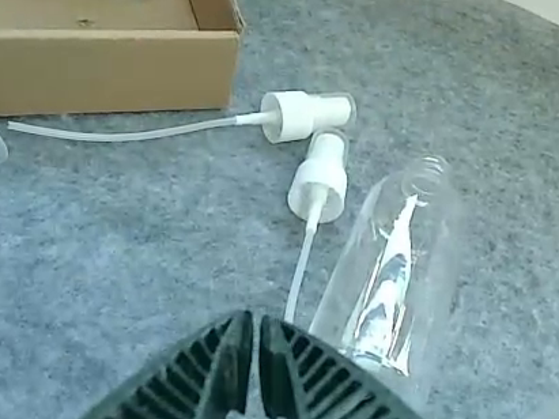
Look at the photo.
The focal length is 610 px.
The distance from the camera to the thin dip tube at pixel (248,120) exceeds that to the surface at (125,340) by 0.070 m.
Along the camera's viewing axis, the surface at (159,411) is 0.097 m out.
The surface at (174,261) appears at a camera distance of 0.229 m.
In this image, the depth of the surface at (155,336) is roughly 0.208 m.
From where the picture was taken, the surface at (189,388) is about 0.104 m away.
